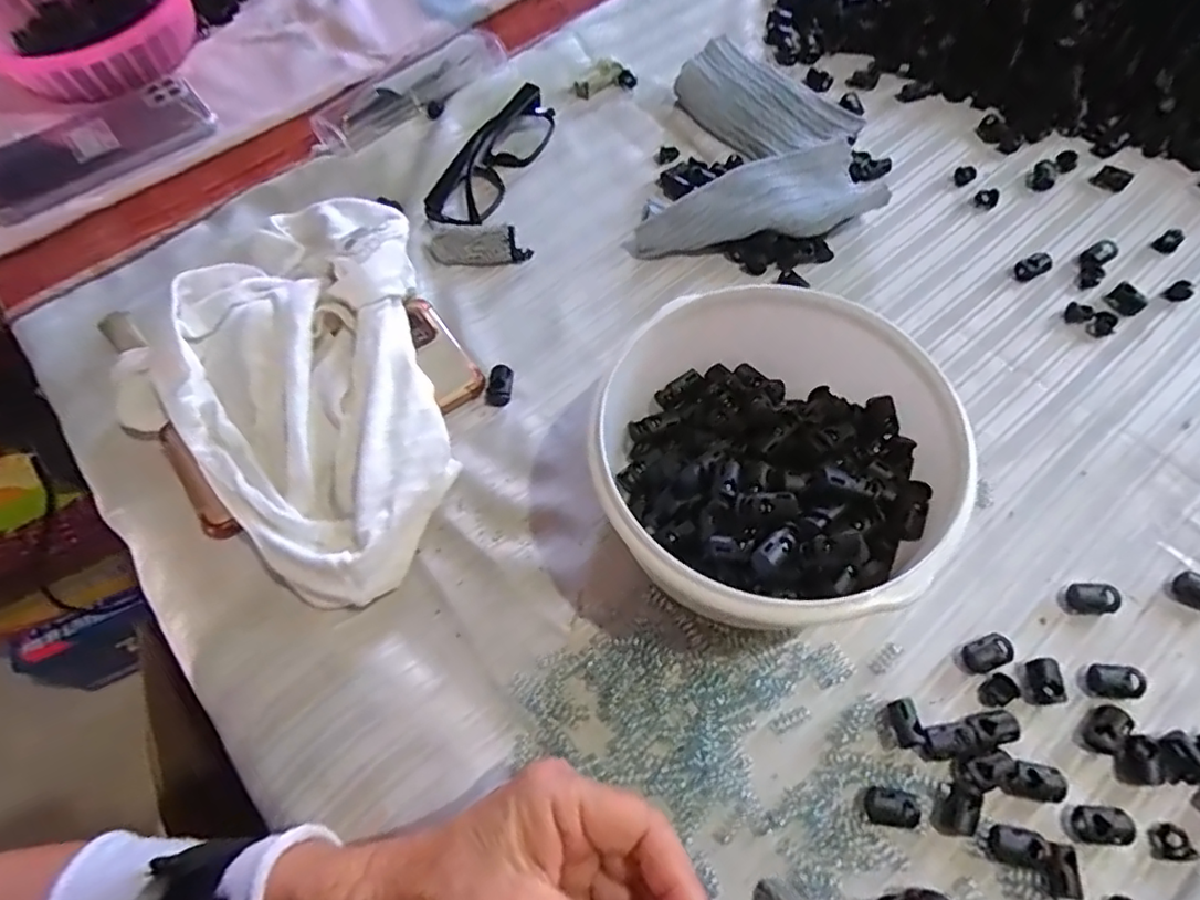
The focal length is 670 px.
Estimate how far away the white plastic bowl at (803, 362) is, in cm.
33.0
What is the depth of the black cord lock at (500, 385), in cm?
39.0
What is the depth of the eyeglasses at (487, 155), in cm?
46.6
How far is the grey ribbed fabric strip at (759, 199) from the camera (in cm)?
42.7
